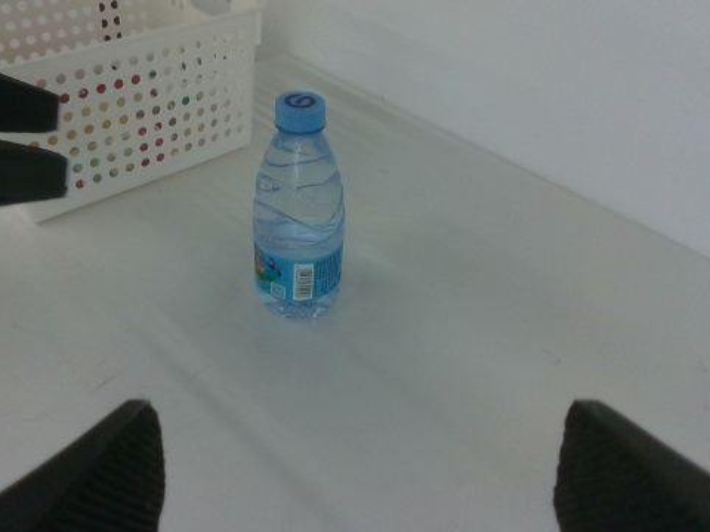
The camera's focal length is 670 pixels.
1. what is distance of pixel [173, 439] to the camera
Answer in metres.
Approximately 0.416 m
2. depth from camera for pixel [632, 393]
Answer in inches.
Approximately 18.6 in
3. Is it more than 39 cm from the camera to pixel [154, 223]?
Yes
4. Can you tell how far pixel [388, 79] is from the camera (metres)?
Approximately 0.807 m
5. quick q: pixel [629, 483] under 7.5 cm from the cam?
No
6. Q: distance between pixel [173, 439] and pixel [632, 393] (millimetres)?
Approximately 311 mm
